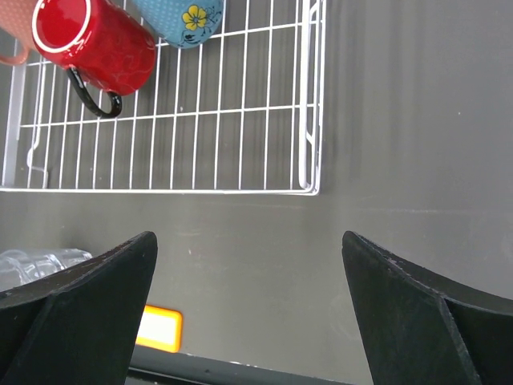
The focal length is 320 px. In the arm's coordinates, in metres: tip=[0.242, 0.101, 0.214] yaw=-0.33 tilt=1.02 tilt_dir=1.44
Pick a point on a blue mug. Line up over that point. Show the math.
Blue mug: pixel (186, 23)
Spot straight below the gripper: (305, 234)
Offset right in the image: about -0.105 m
Offset up in the image: about 0.207 m
Image right, in the arm's axes = (cos(yaw), sin(yaw)) = (cos(-0.33), sin(-0.33)) = (0.946, -0.324)
Image up, in the arm's axes = (-sin(yaw), cos(yaw)) = (0.324, 0.946)
Move = offset right * image right + offset up * image up = -0.105 * (0.946, -0.324) + 0.207 * (0.324, 0.946) = (-0.032, 0.230) m
New position = tip + move = (0.242, 0.101) + (-0.032, 0.230) = (0.210, 0.331) m
Length of the move = sqrt((-0.032)^2 + 0.230^2) = 0.232 m
Lined up before moving (within 0.02 m)? 0.232 >= 0.02, so no
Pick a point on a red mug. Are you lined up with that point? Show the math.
Red mug: pixel (90, 38)
Spot straight below the gripper: (305, 234)
Offset right in the image: about -0.177 m
Offset up in the image: about 0.176 m
Image right, in the arm's axes = (cos(yaw), sin(yaw)) = (cos(-0.33), sin(-0.33)) = (0.946, -0.324)
Image up, in the arm's axes = (-sin(yaw), cos(yaw)) = (0.324, 0.946)
Move = offset right * image right + offset up * image up = -0.177 * (0.946, -0.324) + 0.176 * (0.324, 0.946) = (-0.110, 0.224) m
New position = tip + move = (0.242, 0.101) + (-0.110, 0.224) = (0.132, 0.325) m
Length of the move = sqrt((-0.110)^2 + 0.224^2) = 0.250 m
Lined up (within 0.02 m)? 0.250 >= 0.02, so no
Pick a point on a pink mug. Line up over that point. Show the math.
Pink mug: pixel (17, 12)
Spot straight below the gripper: (305, 234)
Offset right in the image: about -0.273 m
Offset up in the image: about 0.222 m
Image right, in the arm's axes = (cos(yaw), sin(yaw)) = (cos(-0.33), sin(-0.33)) = (0.946, -0.324)
Image up, in the arm's axes = (-sin(yaw), cos(yaw)) = (0.324, 0.946)
Move = offset right * image right + offset up * image up = -0.273 * (0.946, -0.324) + 0.222 * (0.324, 0.946) = (-0.186, 0.298) m
New position = tip + move = (0.242, 0.101) + (-0.186, 0.298) = (0.056, 0.399) m
Length of the move = sqrt((-0.186)^2 + 0.298^2) = 0.351 m
Lined up before moving (within 0.02 m)? 0.351 >= 0.02, so no
